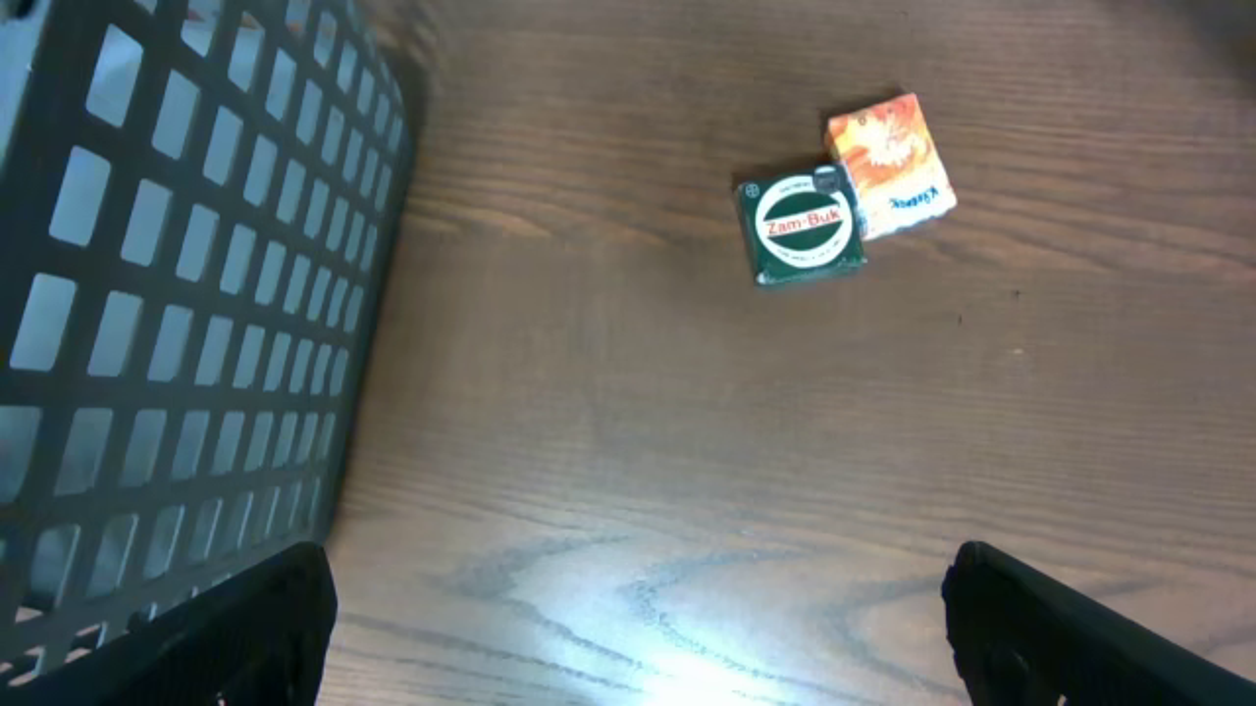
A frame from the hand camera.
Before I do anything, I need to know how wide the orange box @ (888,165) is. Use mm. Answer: 50 millimetres.
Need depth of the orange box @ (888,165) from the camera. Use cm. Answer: 37.1 centimetres.
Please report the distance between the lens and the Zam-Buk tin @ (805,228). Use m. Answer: 0.374 metres.
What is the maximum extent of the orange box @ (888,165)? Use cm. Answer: 7.4 centimetres.
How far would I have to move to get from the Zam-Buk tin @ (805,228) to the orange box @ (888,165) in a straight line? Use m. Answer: 0.060 metres.
